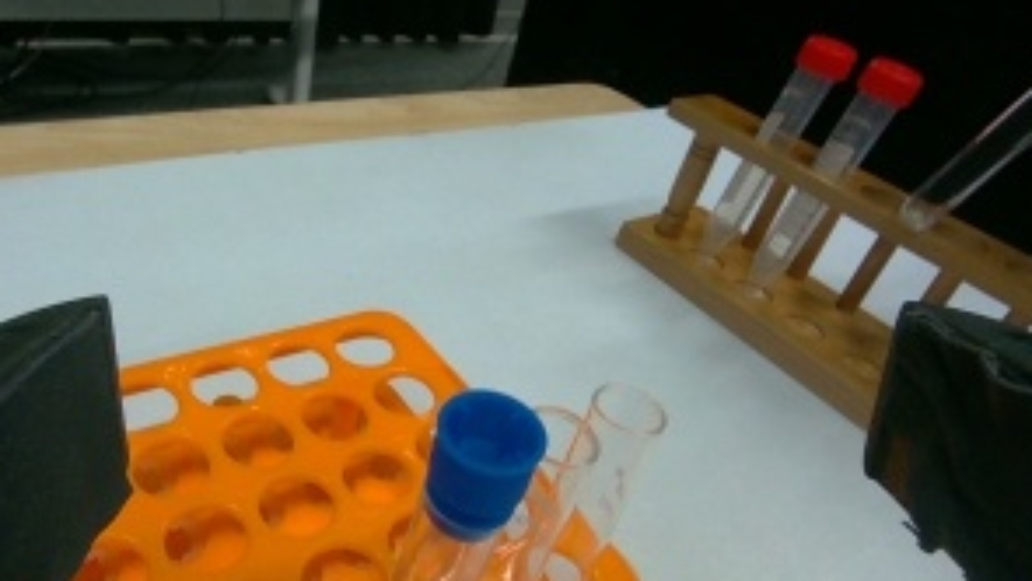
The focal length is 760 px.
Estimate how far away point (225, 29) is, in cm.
215.4
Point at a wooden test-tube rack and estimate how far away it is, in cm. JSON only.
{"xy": [806, 323], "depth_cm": 36.0}
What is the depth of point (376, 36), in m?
2.42
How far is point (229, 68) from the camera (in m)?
2.07
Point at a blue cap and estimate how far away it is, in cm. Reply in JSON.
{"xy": [488, 453], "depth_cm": 11.0}
